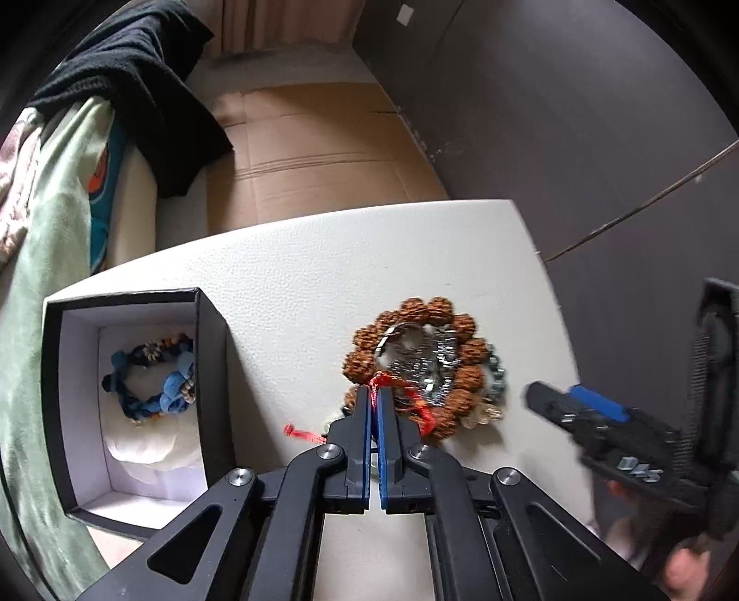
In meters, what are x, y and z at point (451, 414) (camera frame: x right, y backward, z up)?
(0.045, -0.150, -0.053)

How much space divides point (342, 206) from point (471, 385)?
657 millimetres

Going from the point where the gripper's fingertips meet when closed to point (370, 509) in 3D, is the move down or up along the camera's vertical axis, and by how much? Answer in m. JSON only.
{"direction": "down", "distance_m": 0.084}

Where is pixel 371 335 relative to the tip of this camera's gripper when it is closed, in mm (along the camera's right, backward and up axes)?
(0, -25, 27)

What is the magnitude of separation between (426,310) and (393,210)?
85mm

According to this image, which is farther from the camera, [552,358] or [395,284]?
[552,358]

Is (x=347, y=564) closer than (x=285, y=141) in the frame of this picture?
Yes

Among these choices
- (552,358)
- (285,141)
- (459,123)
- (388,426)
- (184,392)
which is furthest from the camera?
(285,141)

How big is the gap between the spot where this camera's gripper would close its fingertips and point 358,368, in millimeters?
17

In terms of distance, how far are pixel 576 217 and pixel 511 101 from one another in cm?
31.9

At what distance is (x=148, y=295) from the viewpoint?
96 mm

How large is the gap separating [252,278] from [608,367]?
663 mm

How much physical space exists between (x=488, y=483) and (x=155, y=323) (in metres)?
0.177

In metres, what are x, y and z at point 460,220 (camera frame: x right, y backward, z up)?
(0.073, -0.217, 0.083)

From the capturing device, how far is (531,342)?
209mm

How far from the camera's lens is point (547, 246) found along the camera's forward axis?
542mm

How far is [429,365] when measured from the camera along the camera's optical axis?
0.176 m

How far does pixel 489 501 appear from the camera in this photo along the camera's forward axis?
6.2cm

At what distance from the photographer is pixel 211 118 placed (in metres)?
0.482

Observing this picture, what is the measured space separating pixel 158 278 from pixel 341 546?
211 mm

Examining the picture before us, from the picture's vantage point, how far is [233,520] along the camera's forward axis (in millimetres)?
49

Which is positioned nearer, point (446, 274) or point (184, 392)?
point (184, 392)

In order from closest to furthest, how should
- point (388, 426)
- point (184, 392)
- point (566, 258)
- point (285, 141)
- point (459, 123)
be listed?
1. point (388, 426)
2. point (184, 392)
3. point (566, 258)
4. point (459, 123)
5. point (285, 141)

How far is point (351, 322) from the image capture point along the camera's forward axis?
0.176m

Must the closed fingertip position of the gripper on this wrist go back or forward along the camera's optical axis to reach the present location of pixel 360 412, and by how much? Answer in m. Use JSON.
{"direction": "back", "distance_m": 0.026}

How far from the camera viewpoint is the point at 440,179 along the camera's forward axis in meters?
0.814

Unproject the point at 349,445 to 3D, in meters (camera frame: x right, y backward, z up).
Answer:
(-0.007, -0.086, -0.041)
